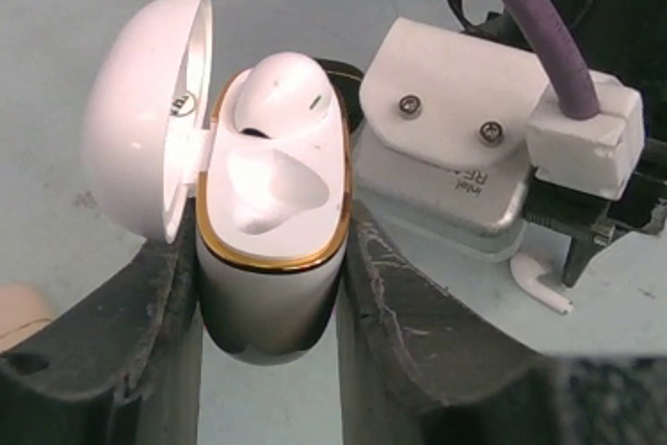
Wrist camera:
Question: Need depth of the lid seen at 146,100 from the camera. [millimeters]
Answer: 104mm

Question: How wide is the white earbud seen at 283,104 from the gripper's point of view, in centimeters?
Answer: 1.5cm

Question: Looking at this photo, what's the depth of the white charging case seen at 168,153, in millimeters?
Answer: 103mm

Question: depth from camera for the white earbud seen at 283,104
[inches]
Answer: 4.8in

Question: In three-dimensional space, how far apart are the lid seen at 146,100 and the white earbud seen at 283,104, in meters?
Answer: 0.026m

